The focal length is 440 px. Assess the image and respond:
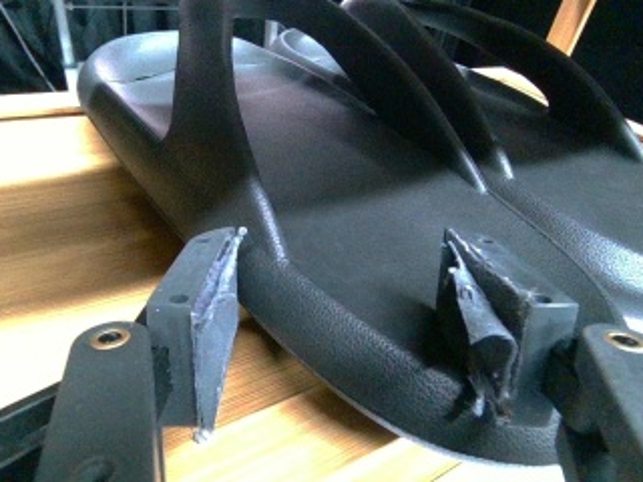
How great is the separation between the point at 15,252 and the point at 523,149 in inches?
7.66

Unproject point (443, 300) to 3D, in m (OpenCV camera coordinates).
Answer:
(0.026, 0.013, 0.094)

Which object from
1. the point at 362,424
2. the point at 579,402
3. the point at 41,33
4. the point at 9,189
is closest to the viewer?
the point at 579,402

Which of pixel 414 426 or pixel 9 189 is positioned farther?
pixel 9 189

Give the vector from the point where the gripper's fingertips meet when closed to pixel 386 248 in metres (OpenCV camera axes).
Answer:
(0.011, -0.006, -0.003)

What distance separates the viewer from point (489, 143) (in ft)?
0.551

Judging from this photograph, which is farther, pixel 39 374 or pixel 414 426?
pixel 39 374

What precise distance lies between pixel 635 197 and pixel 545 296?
0.128 metres

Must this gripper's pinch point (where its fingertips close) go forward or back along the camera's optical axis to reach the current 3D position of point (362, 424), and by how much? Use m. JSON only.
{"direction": "back", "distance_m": 0.019}

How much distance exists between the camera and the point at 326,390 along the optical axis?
0.096 m

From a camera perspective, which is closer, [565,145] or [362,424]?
[362,424]

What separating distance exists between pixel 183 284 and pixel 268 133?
0.352ft

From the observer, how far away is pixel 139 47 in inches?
8.66

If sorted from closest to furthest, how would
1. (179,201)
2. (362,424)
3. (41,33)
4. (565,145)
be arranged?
1. (362,424)
2. (179,201)
3. (565,145)
4. (41,33)

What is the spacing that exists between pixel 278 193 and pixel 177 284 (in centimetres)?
6.0

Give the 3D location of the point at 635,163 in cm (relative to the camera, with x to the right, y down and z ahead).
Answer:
(13.2, -3.3, 18.8)

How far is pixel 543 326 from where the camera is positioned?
7.0cm

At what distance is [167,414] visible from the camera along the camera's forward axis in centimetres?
7.3

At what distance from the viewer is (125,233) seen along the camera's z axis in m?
0.151

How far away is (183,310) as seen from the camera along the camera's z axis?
0.223ft

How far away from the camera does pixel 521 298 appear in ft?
0.234

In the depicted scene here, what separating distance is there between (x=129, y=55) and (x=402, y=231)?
175 millimetres

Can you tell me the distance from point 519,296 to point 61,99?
235mm

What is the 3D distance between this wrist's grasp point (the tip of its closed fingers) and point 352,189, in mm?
34

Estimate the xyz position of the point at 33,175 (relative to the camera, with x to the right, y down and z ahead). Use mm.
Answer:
(-115, -26, 169)

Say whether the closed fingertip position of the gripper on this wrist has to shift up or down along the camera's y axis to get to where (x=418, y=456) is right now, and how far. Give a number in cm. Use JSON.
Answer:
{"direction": "down", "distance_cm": 3.7}

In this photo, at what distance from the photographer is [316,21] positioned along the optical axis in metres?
0.191
